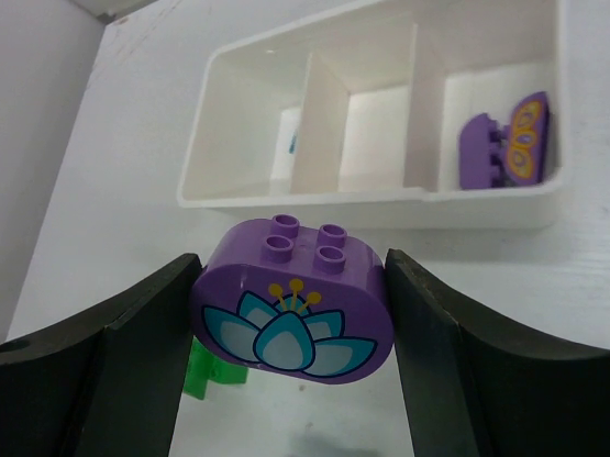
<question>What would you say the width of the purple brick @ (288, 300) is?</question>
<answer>5.3cm</answer>
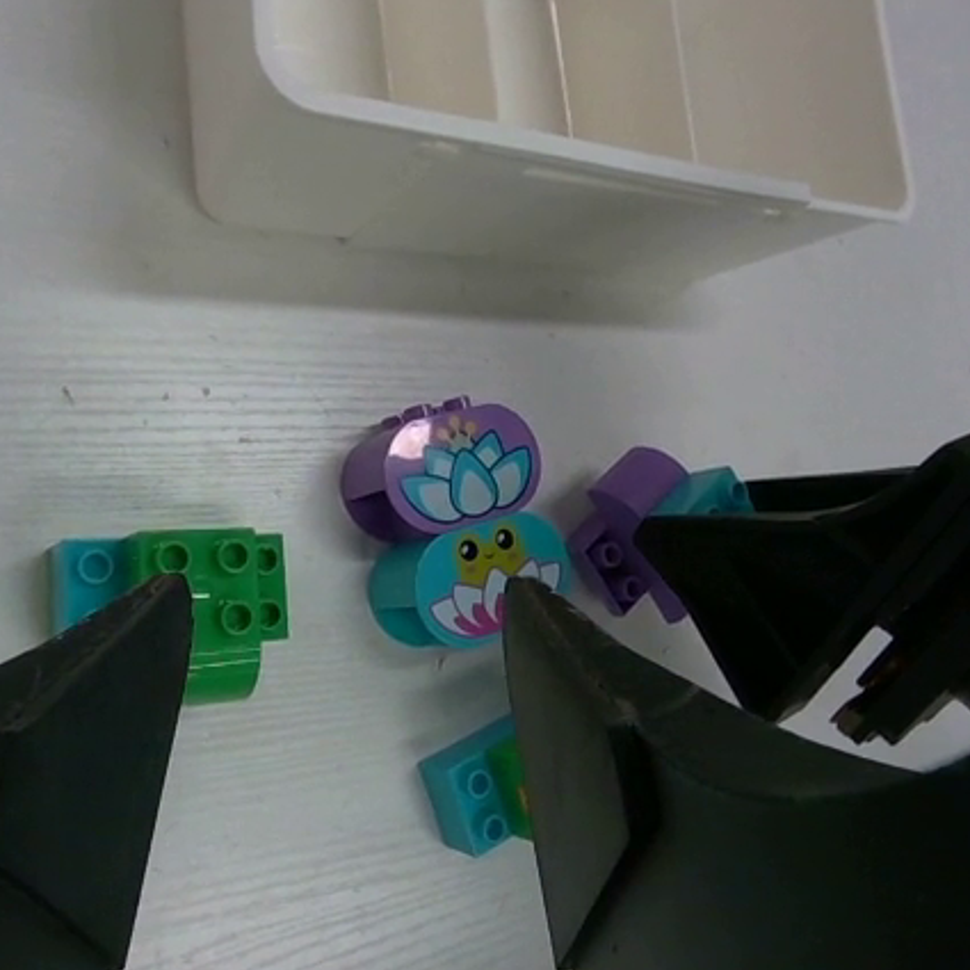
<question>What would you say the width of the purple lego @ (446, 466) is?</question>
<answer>4.2cm</answer>
